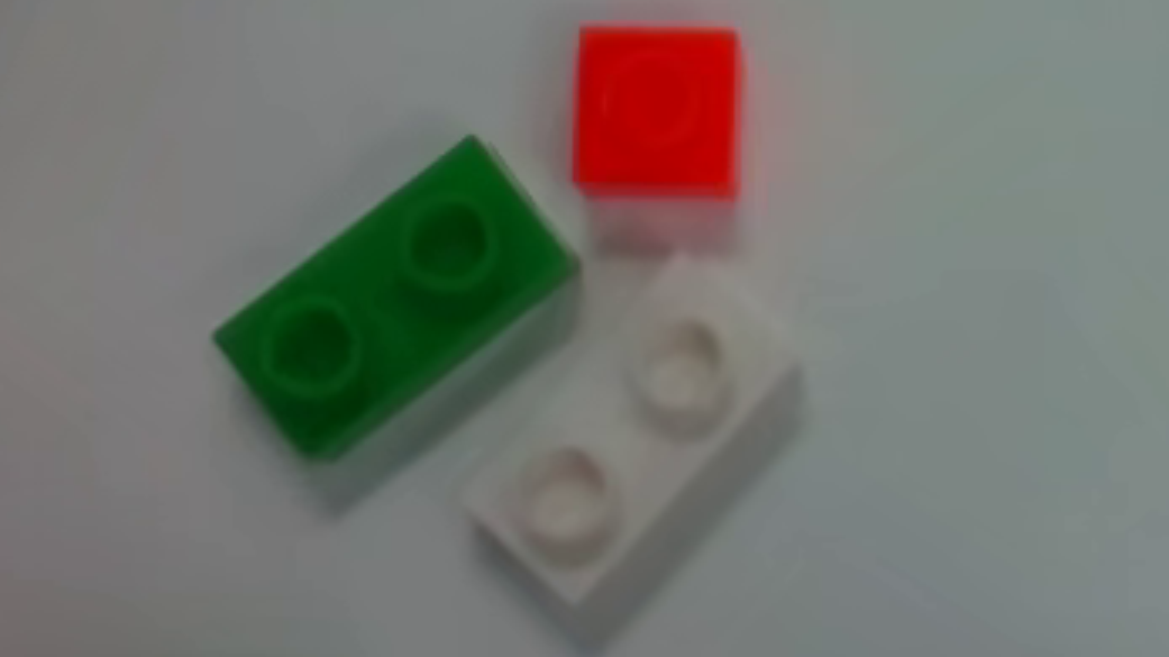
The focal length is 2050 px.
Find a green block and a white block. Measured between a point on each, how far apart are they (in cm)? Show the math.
Green block: pixel (395, 294), depth ≈ 19.3 cm
White block: pixel (635, 436), depth ≈ 19.0 cm
Offset across the image ≈ 2.6 cm
Depth offset = 19.3 − 19.0 = 0.3 cm
Straight-line distance = √(offset across the image² + depth offset²) = √(2.6² + 0.3²) = 2.6 cm
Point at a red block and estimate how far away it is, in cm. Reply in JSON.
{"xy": [655, 106], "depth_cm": 19.5}
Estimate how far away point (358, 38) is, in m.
0.20
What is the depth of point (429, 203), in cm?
19.2
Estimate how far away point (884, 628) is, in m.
0.20
